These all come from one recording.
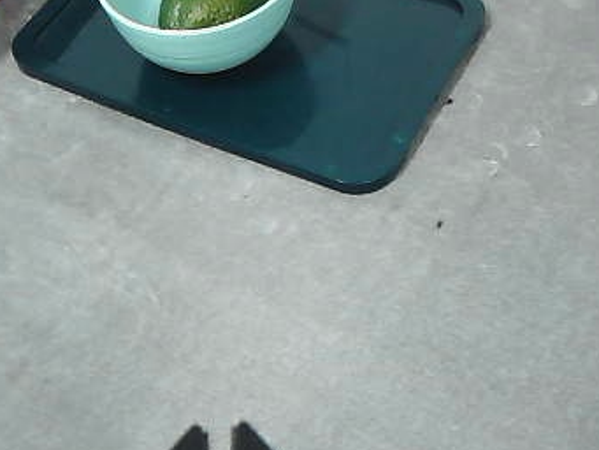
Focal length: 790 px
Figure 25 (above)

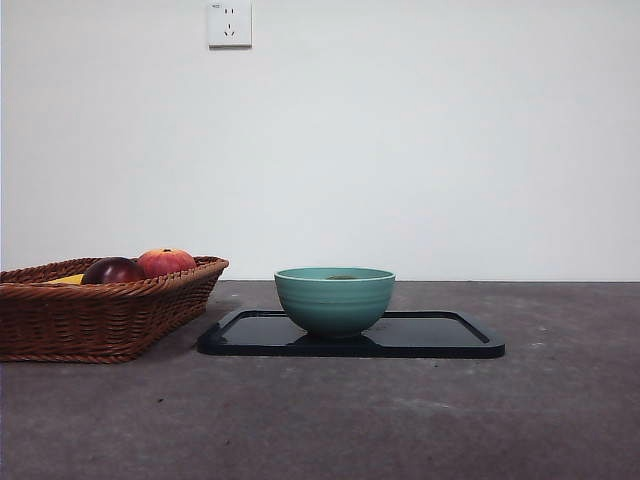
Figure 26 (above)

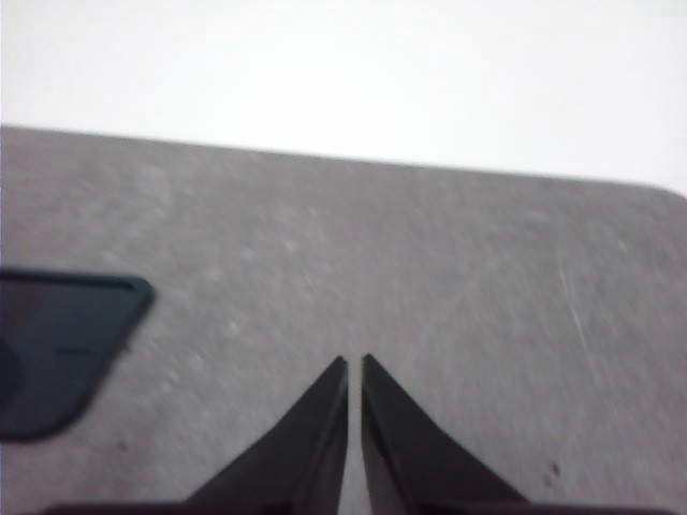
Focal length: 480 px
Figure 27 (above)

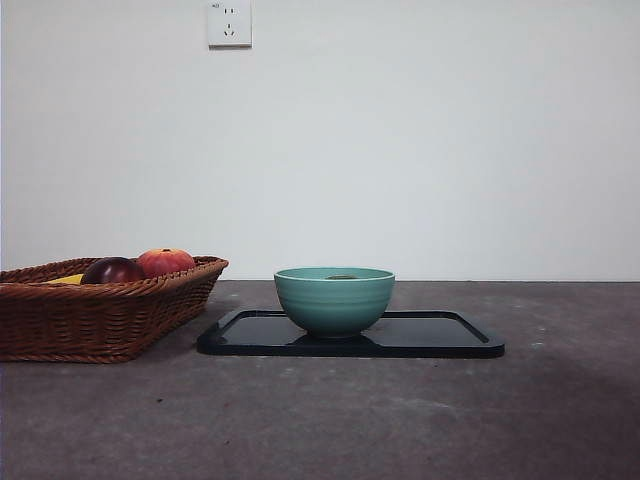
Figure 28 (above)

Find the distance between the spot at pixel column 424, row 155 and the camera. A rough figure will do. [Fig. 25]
around 444 millimetres
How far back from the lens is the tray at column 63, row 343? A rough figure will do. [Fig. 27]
around 344 millimetres
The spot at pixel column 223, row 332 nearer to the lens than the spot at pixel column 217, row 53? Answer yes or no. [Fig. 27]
yes
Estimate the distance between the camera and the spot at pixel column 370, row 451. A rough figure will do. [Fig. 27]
around 105 millimetres
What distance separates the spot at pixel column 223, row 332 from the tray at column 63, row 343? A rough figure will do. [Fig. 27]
around 109 millimetres
